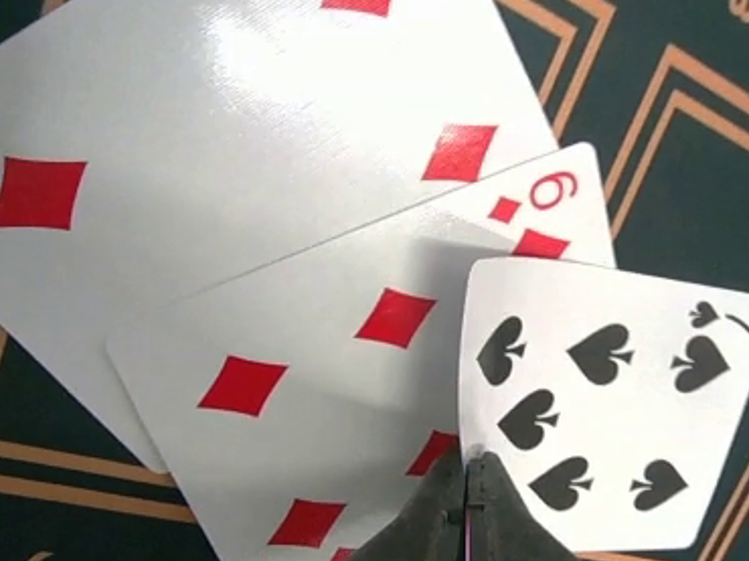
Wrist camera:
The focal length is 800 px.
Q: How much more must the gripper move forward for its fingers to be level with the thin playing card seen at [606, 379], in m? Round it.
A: 0.02m
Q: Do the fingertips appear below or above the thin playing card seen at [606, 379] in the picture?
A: below
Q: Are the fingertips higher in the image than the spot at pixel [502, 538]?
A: yes
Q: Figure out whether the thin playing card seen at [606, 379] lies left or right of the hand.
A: right
